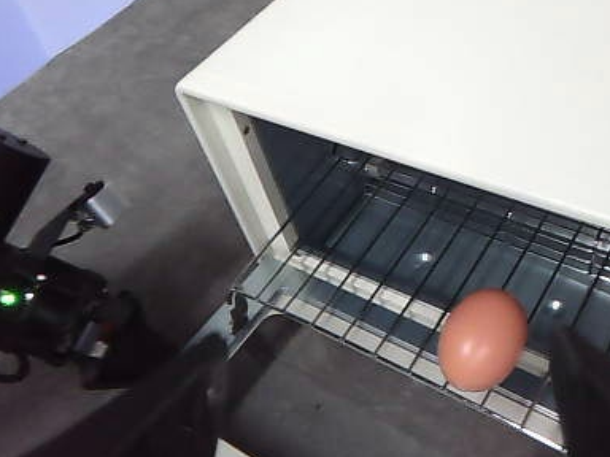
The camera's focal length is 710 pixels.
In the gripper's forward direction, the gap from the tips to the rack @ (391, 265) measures 364 millimetres.
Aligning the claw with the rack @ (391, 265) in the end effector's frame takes 3 millimetres to the right and 176 millimetres down.
